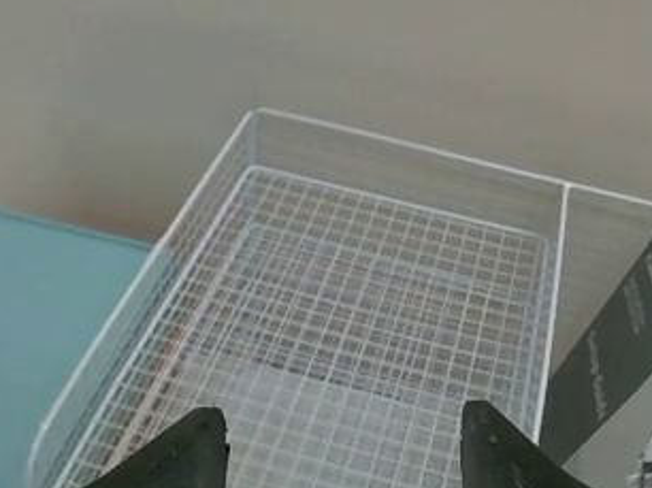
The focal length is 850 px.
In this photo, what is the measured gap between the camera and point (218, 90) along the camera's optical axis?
1.931 feet

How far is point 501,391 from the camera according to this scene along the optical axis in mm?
686

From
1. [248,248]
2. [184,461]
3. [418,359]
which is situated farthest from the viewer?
[418,359]

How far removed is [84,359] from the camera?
50.4 centimetres

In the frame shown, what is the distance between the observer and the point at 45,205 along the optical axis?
0.71 metres

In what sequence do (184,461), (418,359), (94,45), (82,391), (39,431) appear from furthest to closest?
(418,359) → (94,45) → (82,391) → (39,431) → (184,461)

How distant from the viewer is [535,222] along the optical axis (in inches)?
22.82

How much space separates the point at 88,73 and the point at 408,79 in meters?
0.23

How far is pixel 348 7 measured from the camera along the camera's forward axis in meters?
0.52

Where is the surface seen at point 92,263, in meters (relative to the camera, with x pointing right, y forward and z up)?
(-0.164, 0.605, -0.015)

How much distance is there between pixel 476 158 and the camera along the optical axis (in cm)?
56.6

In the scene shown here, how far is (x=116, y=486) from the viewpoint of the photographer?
103mm

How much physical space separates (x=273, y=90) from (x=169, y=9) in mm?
83

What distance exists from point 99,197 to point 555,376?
38.1 cm

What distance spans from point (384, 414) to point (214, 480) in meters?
0.57

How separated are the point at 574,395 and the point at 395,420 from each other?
179 mm

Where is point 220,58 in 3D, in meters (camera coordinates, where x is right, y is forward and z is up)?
(-0.069, 0.571, 0.121)

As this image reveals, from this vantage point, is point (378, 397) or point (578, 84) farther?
point (378, 397)

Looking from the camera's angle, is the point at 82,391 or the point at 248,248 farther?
the point at 248,248

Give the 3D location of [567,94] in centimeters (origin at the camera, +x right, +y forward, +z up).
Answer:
(14.9, 51.8, 9.1)

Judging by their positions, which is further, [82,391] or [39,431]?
[82,391]

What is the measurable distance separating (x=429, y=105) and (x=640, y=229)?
0.530 feet

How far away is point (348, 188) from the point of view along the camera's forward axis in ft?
1.98
